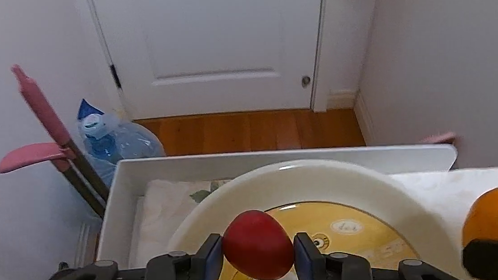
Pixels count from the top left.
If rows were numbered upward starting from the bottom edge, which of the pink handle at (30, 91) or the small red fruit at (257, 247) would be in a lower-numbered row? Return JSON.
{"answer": "the small red fruit"}
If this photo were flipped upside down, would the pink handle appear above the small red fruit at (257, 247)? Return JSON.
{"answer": "no"}
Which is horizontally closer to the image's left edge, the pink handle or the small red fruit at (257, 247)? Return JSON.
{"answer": "the pink handle"}
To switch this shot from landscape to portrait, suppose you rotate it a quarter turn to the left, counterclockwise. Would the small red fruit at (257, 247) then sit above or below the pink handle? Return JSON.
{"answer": "above"}
